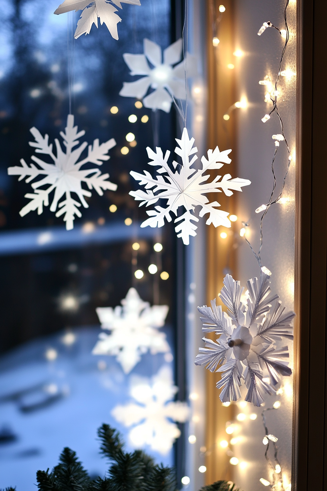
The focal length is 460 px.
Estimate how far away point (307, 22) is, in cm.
52.1
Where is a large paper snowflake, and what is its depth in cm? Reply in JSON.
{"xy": [247, 340], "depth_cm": 53.1}
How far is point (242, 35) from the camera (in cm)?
70.4
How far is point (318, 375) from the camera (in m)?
0.542
